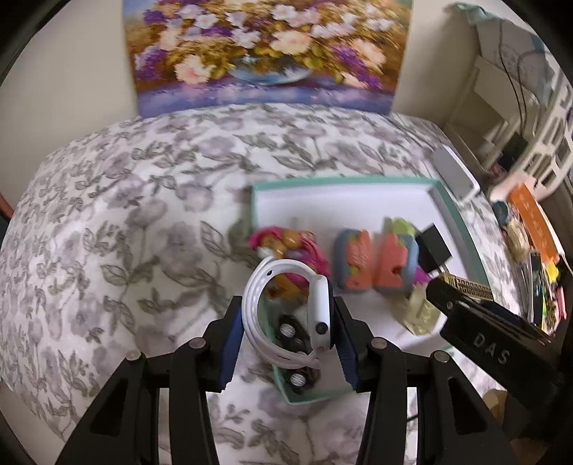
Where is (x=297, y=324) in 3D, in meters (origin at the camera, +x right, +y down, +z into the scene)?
(0.010, 0.067, 0.178)

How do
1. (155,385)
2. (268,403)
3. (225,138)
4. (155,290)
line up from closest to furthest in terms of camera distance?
(155,385) < (268,403) < (155,290) < (225,138)

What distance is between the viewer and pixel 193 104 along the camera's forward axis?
38.1 centimetres

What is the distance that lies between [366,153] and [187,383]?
0.384 m

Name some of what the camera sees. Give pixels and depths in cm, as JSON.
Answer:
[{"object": "floral cloth", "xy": [125, 214], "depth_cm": 25.6}, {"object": "gold lighter", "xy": [465, 286], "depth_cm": 13.1}, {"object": "tray", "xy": [412, 205], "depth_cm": 28.4}, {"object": "white watch", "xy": [286, 315], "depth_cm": 18.8}]

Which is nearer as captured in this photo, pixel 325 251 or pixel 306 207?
pixel 325 251

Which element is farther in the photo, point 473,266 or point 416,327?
point 473,266

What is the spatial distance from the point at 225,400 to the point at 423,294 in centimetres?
22.1

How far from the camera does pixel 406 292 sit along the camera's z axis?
0.663 ft

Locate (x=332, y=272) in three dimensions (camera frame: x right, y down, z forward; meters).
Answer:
(0.050, 0.029, 0.229)

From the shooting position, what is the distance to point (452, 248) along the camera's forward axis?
25.6 centimetres

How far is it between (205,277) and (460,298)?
0.754ft

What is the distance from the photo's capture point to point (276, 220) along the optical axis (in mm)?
258

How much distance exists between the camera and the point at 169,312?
0.203 metres

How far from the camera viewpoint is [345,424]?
15.8 cm

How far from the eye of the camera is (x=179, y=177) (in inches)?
11.24

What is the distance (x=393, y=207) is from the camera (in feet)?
0.916

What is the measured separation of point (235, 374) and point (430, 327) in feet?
0.654
